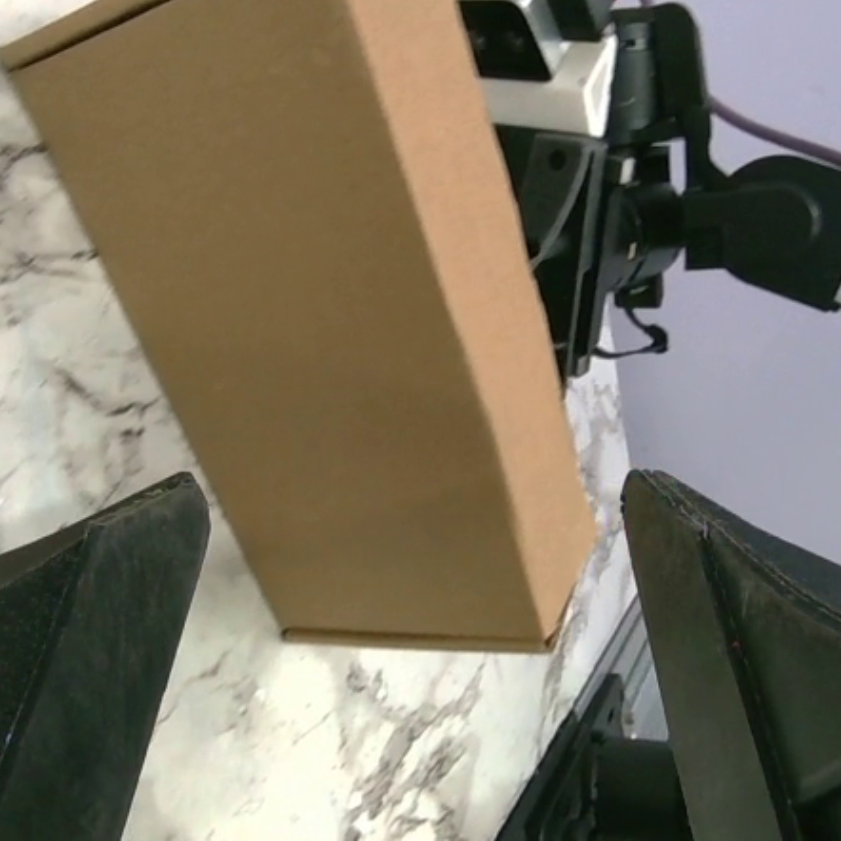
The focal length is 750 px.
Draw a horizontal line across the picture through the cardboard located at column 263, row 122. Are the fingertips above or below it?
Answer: Below
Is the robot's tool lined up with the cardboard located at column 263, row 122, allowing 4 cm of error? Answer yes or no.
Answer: No
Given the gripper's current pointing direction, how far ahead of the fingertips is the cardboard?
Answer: Around 6.3 cm
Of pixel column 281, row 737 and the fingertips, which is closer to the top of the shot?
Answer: The fingertips
